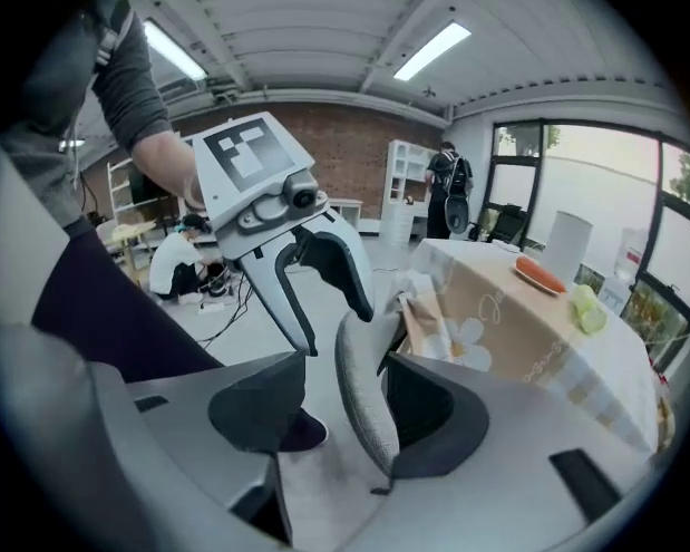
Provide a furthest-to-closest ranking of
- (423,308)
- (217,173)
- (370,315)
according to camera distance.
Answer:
(423,308), (370,315), (217,173)

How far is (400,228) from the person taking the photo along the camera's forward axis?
9.380 ft

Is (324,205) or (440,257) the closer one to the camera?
(324,205)

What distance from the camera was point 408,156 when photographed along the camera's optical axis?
2.58 m

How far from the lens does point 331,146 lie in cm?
256.1

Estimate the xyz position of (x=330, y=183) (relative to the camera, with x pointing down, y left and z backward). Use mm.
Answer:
(-1718, 271, -2859)

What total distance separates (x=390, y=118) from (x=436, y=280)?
3.60 meters

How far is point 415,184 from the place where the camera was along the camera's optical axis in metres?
2.91

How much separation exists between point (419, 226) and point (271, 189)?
141.65 inches

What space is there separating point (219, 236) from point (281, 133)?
100 mm

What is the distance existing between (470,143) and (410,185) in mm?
1449

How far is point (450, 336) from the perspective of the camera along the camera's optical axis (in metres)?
0.37

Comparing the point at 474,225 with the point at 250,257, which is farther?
the point at 474,225

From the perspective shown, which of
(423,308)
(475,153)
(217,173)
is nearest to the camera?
(217,173)

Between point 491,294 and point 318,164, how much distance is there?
3.25 metres

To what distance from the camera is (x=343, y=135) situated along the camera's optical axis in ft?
8.17

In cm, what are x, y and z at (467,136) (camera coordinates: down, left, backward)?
(-259.5, -229.0, -212.9)

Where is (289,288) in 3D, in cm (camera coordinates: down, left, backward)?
(0.9, 4.2, -12.2)

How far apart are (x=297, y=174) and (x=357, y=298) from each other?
118 mm

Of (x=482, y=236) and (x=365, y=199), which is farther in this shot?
(x=365, y=199)

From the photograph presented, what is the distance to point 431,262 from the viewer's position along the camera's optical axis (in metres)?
0.50

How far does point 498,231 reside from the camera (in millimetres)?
1786

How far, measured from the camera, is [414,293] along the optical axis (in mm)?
450
